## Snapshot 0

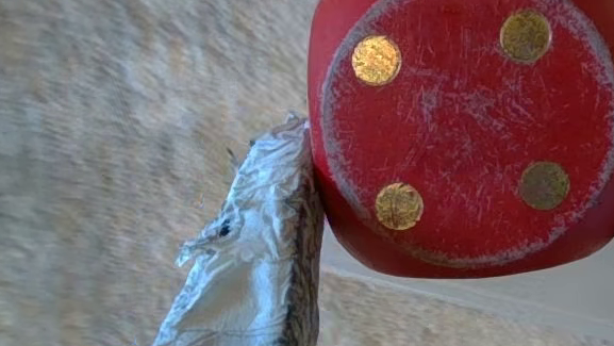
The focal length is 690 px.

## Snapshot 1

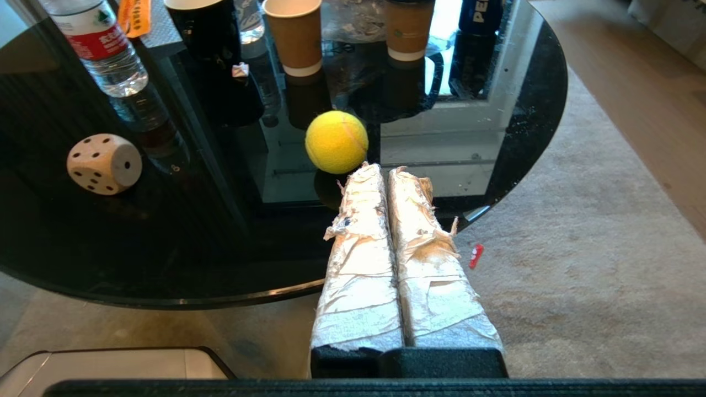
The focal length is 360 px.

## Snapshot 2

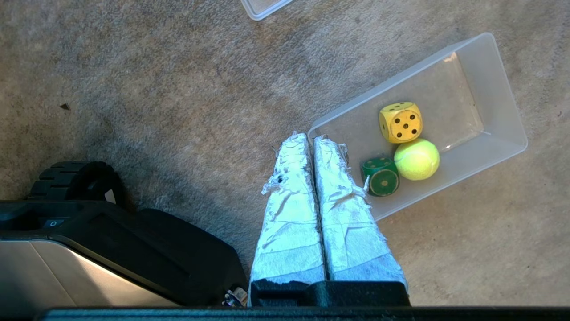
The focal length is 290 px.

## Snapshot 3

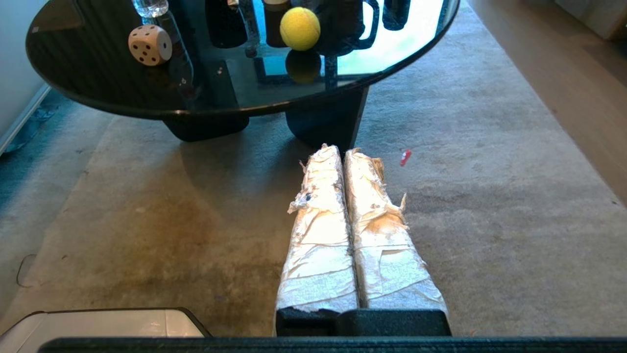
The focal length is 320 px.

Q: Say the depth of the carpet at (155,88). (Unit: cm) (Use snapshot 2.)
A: 46 centimeters
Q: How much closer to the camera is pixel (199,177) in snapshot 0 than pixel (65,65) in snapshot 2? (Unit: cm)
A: 16 centimeters
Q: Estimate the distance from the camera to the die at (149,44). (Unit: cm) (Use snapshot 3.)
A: 51 centimeters
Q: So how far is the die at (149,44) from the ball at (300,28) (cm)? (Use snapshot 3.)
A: 25 centimeters
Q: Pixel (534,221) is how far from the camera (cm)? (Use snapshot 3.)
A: 79 centimeters
